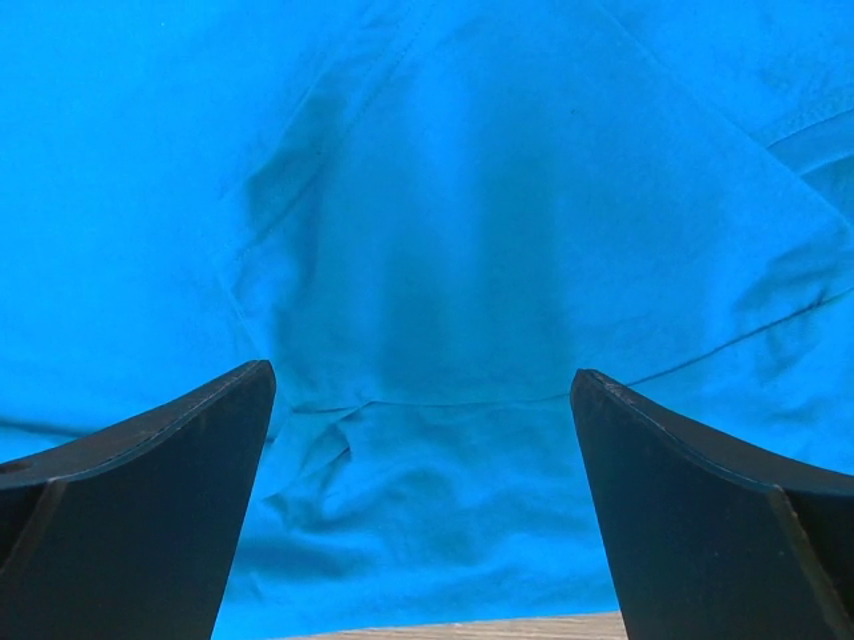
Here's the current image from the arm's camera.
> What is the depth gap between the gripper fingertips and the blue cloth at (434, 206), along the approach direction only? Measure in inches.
2.9 inches
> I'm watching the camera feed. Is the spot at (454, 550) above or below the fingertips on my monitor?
Below
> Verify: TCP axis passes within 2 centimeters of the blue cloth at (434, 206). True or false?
True
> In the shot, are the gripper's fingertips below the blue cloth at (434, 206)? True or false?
True
